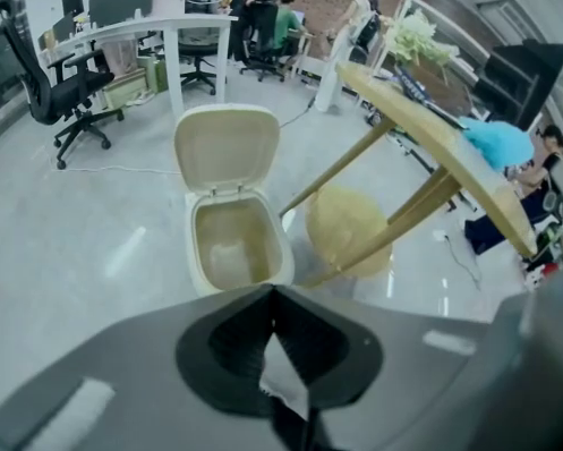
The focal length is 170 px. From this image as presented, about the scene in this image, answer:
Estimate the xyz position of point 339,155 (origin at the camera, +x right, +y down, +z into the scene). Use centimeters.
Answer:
(49.5, -57.5, 132.6)

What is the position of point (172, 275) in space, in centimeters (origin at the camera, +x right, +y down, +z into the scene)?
(-44.2, 22.1, 62.5)

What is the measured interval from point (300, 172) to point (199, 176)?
881 millimetres

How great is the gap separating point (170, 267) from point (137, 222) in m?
0.290

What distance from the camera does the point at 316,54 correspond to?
2.122 meters

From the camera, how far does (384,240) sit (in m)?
0.369

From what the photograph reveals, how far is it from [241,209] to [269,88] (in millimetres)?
2042

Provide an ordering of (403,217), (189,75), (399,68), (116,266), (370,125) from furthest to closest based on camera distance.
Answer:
(370,125)
(189,75)
(116,266)
(403,217)
(399,68)

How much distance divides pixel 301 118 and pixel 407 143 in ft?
5.612

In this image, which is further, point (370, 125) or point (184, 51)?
point (370, 125)

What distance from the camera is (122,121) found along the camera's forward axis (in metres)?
0.890

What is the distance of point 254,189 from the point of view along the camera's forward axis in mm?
425

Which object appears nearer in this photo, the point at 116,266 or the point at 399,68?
the point at 399,68

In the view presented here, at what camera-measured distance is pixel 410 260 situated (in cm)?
101.1

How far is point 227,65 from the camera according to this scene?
191.8 centimetres

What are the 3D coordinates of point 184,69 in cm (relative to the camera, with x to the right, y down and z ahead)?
(-133.2, -210.8, 153.2)

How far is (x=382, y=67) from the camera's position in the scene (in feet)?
5.997

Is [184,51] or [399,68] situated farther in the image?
[184,51]

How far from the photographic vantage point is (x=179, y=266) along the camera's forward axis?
0.649m

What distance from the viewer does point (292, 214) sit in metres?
0.930

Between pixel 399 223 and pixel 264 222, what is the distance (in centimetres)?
33.1

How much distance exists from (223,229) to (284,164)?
700 millimetres

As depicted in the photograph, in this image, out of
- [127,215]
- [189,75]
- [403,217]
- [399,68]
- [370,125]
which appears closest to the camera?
[399,68]
